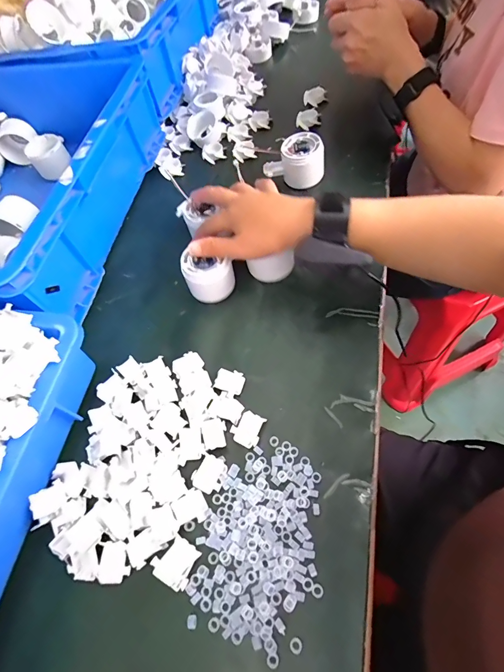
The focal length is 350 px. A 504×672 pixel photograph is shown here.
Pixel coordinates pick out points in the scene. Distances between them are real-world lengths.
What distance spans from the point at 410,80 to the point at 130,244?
437mm

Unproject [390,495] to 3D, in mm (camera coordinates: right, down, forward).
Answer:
(176, 201, 445)

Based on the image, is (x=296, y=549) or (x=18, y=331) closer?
(x=296, y=549)

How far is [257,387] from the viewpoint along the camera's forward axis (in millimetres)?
376

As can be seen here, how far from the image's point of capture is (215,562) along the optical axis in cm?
30.5

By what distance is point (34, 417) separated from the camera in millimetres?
301

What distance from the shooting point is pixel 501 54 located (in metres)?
0.37

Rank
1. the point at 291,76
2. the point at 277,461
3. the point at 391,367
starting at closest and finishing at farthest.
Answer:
the point at 277,461, the point at 291,76, the point at 391,367

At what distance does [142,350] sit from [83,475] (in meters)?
0.14

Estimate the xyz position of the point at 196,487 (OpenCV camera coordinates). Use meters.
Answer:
(-0.053, 0.144, 0.333)

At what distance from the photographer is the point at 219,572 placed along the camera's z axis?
0.978ft

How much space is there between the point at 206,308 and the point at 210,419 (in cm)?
14.3

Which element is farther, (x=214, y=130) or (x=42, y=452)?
(x=214, y=130)

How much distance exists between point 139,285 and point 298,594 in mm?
379

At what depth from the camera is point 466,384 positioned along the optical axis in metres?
1.12

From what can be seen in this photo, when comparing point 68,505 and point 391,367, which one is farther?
point 391,367

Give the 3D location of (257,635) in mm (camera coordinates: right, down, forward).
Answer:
(5, 233, 274)

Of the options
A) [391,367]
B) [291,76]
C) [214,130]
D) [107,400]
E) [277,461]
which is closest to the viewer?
[277,461]

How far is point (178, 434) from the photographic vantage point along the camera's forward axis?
0.35 meters

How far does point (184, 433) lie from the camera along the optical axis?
0.35 meters

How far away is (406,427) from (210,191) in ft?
3.13

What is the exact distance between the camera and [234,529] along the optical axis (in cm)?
31.0
